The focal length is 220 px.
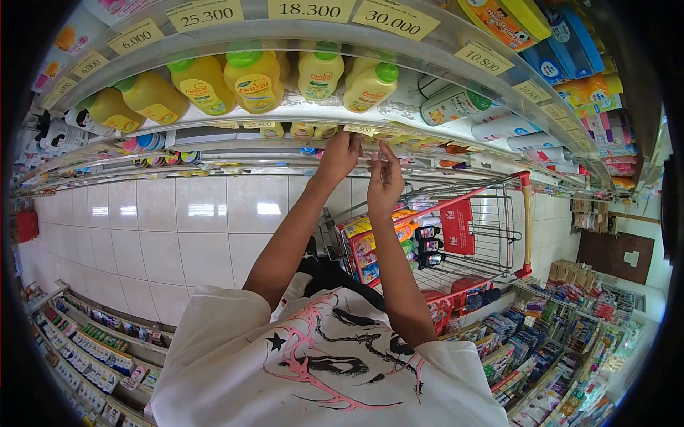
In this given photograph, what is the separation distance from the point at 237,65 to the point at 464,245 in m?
1.003

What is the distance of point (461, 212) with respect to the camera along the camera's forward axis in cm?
83.9

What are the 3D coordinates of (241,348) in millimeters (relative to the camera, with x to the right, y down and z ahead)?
(-110, 147, 178)

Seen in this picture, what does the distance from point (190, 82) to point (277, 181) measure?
127.9 cm

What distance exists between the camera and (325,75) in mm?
218

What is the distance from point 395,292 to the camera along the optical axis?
0.374m

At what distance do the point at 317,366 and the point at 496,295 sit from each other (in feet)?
7.325

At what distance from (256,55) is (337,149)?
0.260m

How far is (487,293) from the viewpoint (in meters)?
1.650

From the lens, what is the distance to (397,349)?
277 mm

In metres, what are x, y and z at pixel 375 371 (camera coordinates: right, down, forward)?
(0.041, 0.220, 0.236)

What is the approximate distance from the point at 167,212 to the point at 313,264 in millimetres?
1185

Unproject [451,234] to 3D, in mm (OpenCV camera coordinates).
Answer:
(490, 112, 919)

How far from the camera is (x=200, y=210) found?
1.264 m

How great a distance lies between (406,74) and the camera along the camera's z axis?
33.1 centimetres

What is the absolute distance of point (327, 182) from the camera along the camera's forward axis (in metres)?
0.392

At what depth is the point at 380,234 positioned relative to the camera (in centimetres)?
41.4
